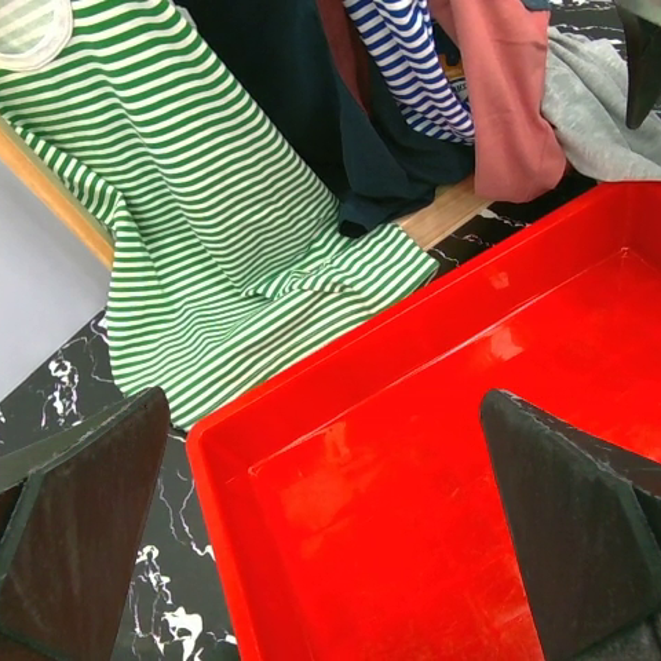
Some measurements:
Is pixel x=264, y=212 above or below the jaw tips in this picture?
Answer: above
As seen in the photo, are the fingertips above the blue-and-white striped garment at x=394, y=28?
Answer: no
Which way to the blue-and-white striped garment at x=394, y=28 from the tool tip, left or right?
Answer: right
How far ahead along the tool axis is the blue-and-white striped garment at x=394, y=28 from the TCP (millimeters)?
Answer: 291 millimeters
